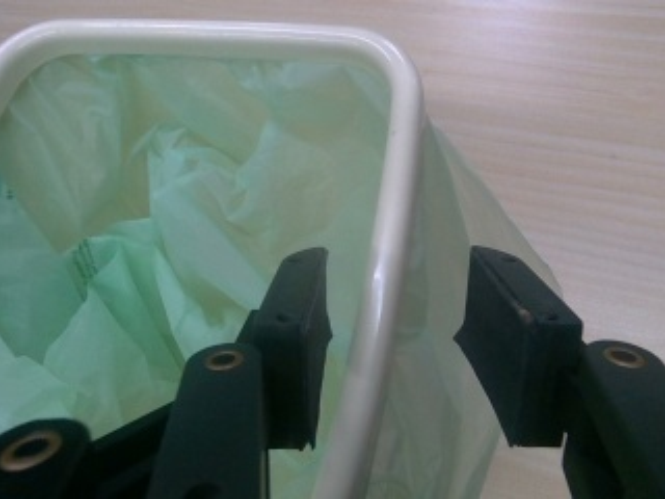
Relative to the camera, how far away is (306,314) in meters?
0.07

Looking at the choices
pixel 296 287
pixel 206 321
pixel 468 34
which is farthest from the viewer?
pixel 468 34

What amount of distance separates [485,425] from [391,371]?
14.9cm

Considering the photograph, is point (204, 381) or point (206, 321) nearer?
point (204, 381)

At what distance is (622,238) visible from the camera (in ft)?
0.78

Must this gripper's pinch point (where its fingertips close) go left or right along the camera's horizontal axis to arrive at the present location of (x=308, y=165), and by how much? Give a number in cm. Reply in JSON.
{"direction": "left", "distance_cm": 2.3}

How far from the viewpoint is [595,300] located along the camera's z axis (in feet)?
0.76

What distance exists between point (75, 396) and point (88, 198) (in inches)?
3.22

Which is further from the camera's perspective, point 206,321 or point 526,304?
point 206,321

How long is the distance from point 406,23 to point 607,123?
0.518 ft

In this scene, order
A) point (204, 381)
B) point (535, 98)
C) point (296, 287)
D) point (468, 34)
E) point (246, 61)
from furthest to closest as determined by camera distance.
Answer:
point (468, 34)
point (535, 98)
point (246, 61)
point (296, 287)
point (204, 381)

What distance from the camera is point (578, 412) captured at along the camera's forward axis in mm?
68

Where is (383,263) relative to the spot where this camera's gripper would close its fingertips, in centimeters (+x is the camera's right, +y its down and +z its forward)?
(-0.2, -0.3, 0.0)

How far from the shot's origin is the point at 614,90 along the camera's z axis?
271 millimetres

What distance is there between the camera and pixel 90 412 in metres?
0.14

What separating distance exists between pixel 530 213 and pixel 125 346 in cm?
21.7

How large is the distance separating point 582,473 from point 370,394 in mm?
41

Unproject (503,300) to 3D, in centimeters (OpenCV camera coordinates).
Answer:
(3.2, 0.9, 8.2)

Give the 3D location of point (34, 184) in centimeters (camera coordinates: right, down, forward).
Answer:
(-11.2, -2.5, 17.6)

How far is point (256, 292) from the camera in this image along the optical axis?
6.56 inches

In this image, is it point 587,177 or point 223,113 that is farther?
point 587,177

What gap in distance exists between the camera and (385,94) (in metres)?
0.14

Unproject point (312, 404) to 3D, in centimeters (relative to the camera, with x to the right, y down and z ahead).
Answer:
(-0.3, 2.6, 7.6)

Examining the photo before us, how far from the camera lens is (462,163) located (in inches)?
10.92

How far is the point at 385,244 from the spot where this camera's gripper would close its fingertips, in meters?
0.008

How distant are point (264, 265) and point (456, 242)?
0.13 metres

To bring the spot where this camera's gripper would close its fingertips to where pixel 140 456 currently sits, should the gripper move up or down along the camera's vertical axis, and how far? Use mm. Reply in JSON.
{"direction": "down", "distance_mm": 21}
